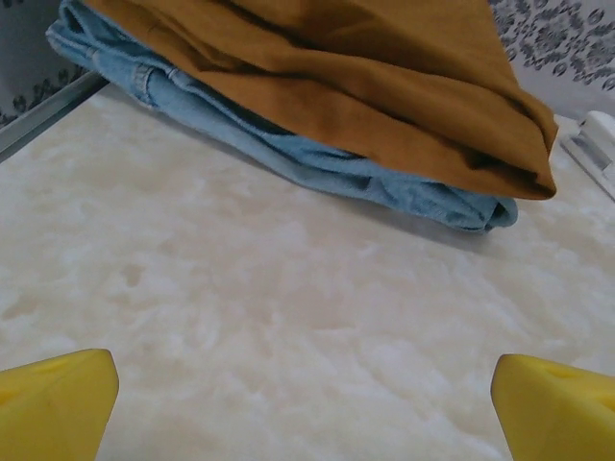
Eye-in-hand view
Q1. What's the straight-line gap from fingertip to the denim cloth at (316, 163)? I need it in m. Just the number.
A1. 0.188

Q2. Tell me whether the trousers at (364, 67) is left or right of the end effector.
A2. right

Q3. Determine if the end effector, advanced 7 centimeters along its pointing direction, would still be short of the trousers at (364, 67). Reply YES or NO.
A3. YES

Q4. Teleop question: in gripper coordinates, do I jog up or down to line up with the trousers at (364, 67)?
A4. up

